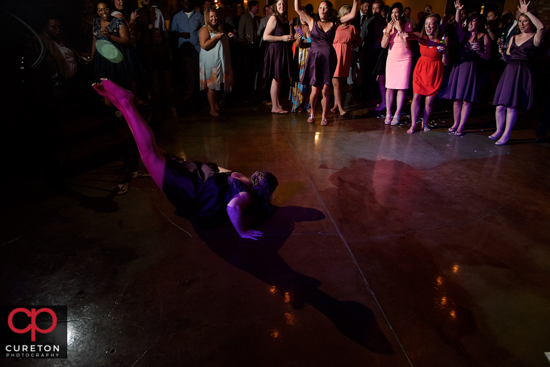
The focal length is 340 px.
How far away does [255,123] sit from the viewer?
5.78 meters

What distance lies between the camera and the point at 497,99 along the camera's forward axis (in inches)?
183

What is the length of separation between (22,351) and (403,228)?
8.82ft

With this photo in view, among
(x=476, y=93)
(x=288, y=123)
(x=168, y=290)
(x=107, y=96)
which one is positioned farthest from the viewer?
(x=288, y=123)

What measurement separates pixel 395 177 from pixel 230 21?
5.99 meters

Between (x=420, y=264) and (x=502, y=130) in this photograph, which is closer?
(x=420, y=264)

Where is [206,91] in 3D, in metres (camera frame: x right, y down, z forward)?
(-1.38, -1.85, 6.85)

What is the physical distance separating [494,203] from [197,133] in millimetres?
3932

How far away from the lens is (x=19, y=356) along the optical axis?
1.76m

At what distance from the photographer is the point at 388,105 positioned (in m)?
5.75

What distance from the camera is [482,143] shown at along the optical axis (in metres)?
4.88

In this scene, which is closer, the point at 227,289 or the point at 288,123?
the point at 227,289

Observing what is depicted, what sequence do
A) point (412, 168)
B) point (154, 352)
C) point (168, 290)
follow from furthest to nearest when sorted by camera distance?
point (412, 168), point (168, 290), point (154, 352)

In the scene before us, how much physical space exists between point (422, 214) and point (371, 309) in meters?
1.35

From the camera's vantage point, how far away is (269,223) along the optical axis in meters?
2.91

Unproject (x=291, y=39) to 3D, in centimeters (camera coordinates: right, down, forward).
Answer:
(27, -235, 555)

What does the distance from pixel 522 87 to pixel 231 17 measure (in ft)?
20.2

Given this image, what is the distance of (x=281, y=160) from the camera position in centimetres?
422

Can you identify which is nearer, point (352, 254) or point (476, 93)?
point (352, 254)

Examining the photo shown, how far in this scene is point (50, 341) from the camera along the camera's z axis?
1.85 m

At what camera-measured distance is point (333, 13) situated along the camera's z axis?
5.46 meters

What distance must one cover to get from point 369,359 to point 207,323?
90 cm

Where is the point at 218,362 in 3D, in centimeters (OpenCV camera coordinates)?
(-29, 92, 173)
